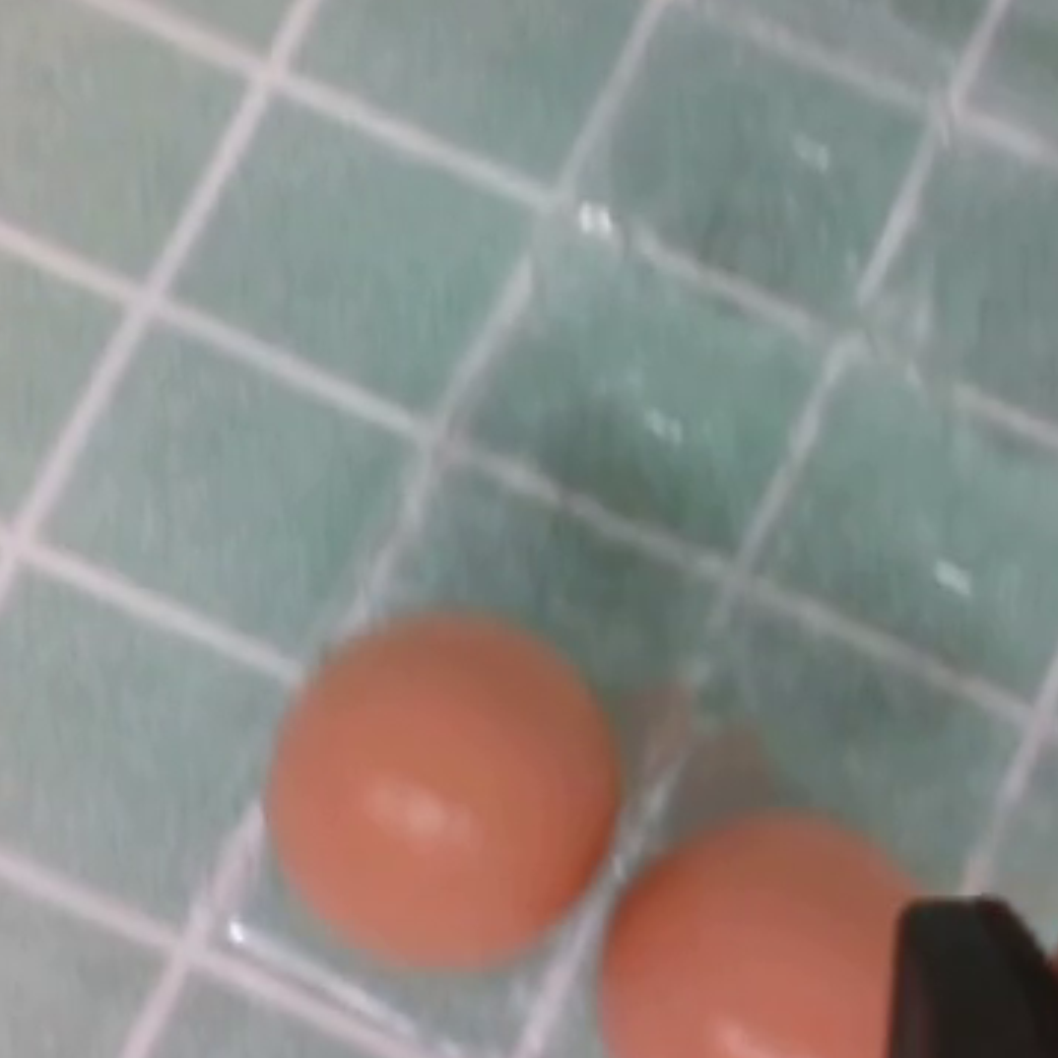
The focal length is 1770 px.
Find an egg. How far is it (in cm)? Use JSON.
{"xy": [444, 799], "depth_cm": 20.6}
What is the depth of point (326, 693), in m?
0.211
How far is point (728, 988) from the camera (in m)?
0.215
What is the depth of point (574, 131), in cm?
27.7
